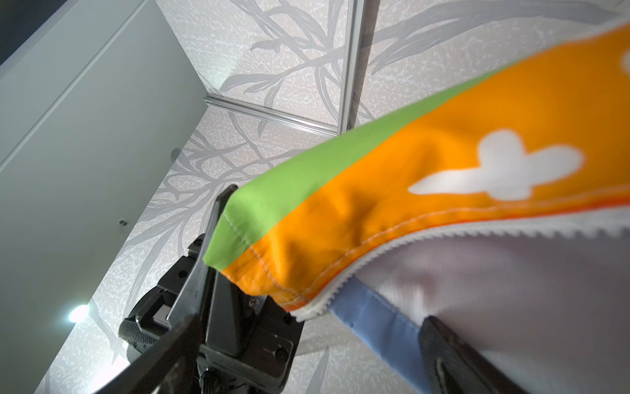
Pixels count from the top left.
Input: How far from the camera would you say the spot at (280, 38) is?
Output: Roughly 56.4 centimeters.
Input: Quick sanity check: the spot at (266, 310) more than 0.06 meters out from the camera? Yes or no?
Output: yes
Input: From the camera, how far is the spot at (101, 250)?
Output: Its depth is about 175.9 centimeters.
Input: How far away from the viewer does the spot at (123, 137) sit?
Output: It's about 167.6 centimeters away.
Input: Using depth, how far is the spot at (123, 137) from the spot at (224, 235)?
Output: The distance is about 212.6 centimeters.
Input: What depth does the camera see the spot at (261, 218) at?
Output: Close to 8.7 centimeters.
